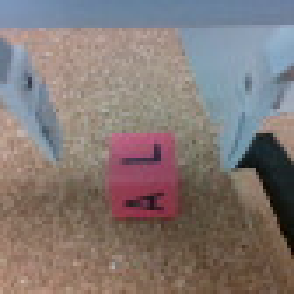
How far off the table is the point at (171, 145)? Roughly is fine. Its height is 0.04 m.
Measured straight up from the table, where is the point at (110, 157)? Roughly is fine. Its height is 0.04 m.
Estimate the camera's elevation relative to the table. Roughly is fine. It's 0.19 m up.
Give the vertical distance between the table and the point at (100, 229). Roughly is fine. Its height is 0.00 m.
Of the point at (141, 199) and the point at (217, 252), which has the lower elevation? It's the point at (217, 252).
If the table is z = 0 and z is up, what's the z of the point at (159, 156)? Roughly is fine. It's 0.04 m up.
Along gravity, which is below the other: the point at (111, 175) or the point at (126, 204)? The point at (126, 204) is lower.
